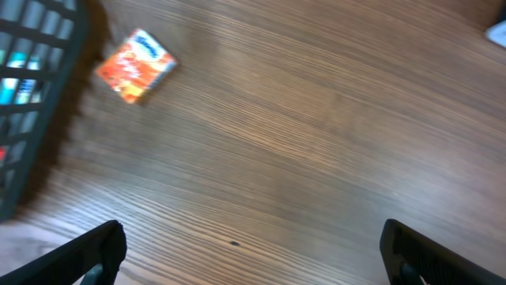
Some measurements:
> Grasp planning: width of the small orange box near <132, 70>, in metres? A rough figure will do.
about 0.07 metres
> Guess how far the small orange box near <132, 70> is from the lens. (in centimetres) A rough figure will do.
about 29 centimetres
